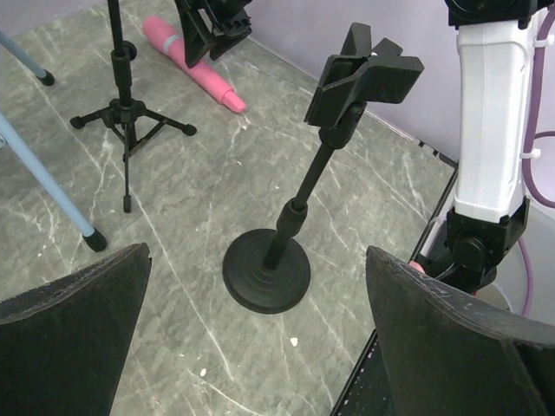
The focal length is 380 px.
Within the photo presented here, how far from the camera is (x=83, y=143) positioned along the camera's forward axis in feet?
1.682

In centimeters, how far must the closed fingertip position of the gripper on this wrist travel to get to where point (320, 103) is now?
8.6

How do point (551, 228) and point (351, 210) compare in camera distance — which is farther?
point (551, 228)

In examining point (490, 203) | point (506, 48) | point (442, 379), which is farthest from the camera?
point (490, 203)

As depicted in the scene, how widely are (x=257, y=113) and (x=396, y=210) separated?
0.894 feet

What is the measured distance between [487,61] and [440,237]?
0.300 metres

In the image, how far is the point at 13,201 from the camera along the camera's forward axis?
44.4cm

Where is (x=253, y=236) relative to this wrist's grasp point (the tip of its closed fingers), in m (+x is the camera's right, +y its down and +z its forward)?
(-0.022, 0.018, 0.332)

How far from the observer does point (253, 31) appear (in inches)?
30.79

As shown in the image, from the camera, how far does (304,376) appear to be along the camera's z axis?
0.411 m

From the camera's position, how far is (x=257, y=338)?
42.2cm

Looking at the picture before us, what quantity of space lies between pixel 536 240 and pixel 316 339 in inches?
16.53

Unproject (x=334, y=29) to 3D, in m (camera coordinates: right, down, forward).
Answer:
(0.104, -0.326, 0.686)

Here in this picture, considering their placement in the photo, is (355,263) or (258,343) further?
(355,263)

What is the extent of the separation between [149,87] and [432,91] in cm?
48.3

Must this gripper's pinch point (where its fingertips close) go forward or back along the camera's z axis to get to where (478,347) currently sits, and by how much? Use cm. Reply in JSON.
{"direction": "back", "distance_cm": 8.0}

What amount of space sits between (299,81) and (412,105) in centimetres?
21.3

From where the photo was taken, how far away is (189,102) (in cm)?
60.2

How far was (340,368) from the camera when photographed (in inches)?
16.72

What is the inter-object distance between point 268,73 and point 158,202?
1.122 feet

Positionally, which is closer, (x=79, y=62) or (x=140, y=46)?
(x=79, y=62)

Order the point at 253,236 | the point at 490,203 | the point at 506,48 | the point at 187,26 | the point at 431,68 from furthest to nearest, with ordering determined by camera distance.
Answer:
the point at 431,68 > the point at 187,26 > the point at 253,236 > the point at 490,203 > the point at 506,48

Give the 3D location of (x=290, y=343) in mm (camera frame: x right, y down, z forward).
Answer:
(15, 155, 427)

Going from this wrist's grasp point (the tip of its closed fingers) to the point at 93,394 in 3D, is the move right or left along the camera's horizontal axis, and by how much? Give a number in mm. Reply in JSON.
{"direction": "left", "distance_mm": 43}

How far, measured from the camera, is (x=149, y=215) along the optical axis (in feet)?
1.560

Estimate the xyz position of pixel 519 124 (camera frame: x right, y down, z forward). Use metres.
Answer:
(0.219, -0.076, 0.340)

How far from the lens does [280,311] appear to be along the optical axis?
44.2 cm
